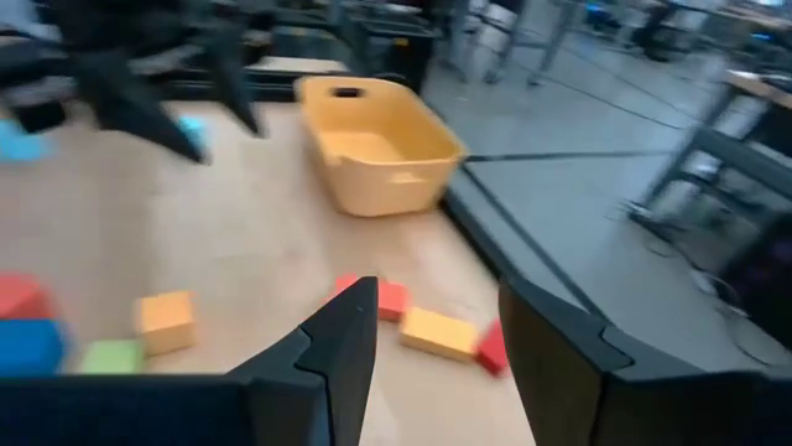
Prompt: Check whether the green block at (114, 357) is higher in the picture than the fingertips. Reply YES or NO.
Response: NO.

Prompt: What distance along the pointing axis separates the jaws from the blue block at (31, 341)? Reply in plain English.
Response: Looks like 102 mm.

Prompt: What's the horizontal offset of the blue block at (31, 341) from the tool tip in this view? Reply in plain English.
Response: My estimate is 228 mm to the left.

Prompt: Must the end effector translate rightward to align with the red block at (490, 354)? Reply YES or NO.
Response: YES

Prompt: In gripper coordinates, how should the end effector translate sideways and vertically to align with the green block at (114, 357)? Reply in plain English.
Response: It's 190 mm to the left and 112 mm down.

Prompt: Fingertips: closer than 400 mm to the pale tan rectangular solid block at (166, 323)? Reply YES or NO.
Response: YES

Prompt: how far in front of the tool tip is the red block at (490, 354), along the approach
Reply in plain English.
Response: 169 mm along the approach axis.

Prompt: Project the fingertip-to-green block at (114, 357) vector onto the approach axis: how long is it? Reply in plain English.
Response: Close to 112 mm.

